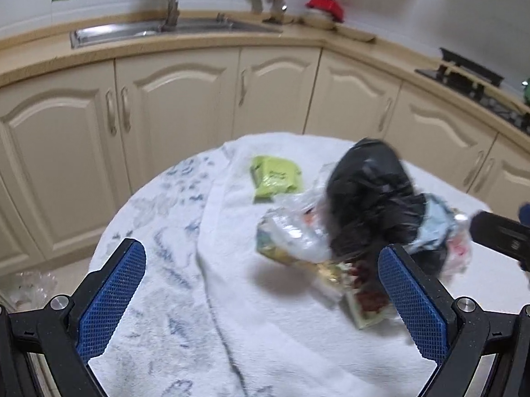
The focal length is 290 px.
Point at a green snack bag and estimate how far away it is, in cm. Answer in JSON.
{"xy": [273, 175], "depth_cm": 38.5}
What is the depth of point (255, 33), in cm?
101.1
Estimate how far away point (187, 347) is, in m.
0.208
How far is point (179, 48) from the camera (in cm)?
84.5
